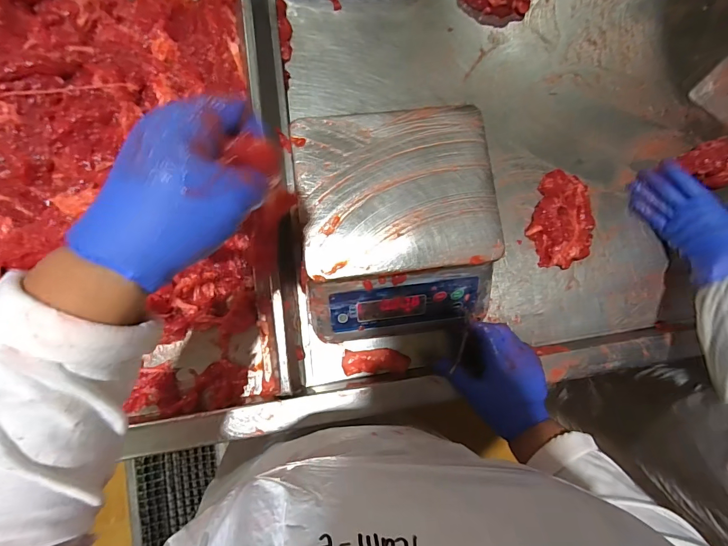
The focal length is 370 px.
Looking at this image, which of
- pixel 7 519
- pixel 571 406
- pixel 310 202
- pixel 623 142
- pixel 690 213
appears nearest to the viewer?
pixel 7 519

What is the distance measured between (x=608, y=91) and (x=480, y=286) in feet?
1.359

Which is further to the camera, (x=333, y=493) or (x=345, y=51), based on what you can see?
(x=345, y=51)

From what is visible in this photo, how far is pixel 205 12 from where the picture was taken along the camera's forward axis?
53.3cm

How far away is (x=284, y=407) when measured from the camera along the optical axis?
0.458 metres

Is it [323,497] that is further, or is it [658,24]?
[658,24]

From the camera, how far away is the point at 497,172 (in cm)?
55.0

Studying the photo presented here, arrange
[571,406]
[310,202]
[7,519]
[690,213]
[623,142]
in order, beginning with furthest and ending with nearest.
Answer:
[571,406], [623,142], [690,213], [310,202], [7,519]

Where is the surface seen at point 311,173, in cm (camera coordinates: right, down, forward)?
(-5.7, -10.9, 40.9)

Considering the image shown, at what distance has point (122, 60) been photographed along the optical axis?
491 mm

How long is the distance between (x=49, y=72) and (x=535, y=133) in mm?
657

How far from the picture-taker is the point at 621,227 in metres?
0.546

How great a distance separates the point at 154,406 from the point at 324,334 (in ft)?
0.787

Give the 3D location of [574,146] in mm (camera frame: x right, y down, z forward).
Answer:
(324, -194, 571)

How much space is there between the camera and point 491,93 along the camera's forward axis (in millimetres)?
577

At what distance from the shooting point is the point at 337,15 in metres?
0.579

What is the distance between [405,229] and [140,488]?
4.061ft

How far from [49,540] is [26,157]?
43.3cm

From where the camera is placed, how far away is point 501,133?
566mm

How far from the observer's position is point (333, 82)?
0.571 metres

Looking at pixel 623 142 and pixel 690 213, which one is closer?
pixel 690 213

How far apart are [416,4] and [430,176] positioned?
365 millimetres

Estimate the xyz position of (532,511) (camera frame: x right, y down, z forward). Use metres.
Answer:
(0.098, 0.139, 0.216)
